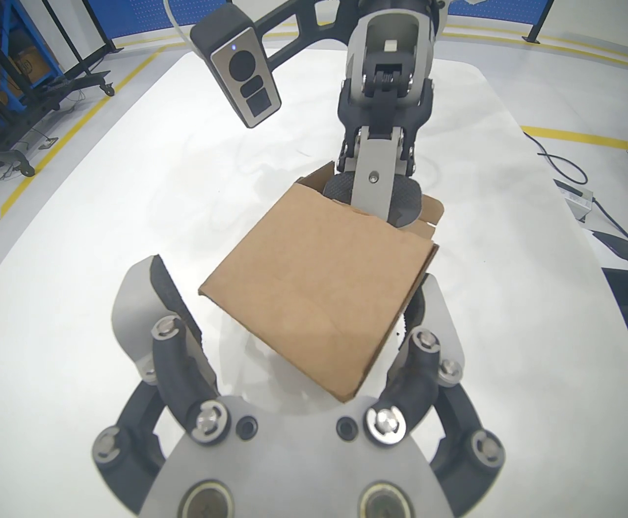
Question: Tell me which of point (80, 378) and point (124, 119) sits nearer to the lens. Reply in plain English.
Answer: Point (80, 378) is closer to the camera.

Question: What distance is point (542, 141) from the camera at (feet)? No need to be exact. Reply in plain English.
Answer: Around 4 ft.

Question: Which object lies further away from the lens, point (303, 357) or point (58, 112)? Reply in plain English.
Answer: Point (58, 112), by depth.

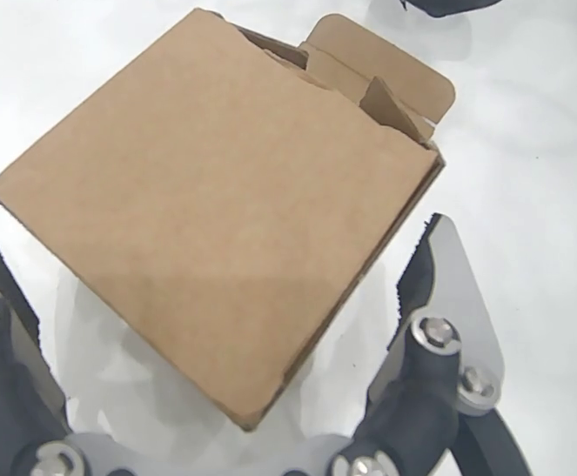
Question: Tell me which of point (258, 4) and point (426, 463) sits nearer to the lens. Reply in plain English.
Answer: Point (426, 463) is closer to the camera.

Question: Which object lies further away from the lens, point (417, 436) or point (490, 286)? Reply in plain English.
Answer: Point (490, 286), by depth.

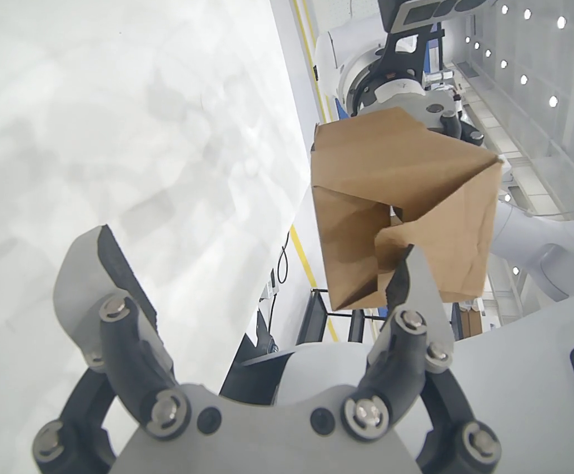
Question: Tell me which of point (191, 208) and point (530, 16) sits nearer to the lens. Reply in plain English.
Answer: Point (191, 208) is closer to the camera.

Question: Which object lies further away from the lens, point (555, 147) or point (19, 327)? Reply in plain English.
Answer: Point (555, 147), by depth.

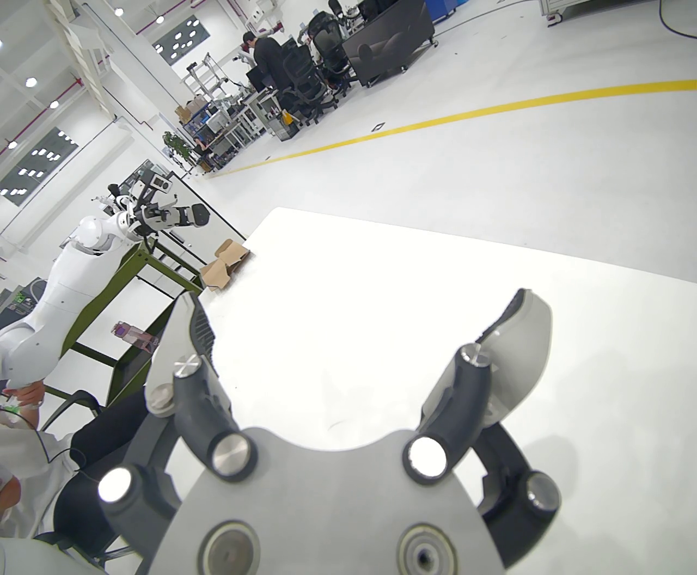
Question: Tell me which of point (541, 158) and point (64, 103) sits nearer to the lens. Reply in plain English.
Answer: Point (541, 158) is closer to the camera.

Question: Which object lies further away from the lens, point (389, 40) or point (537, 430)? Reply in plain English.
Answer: Point (389, 40), by depth.

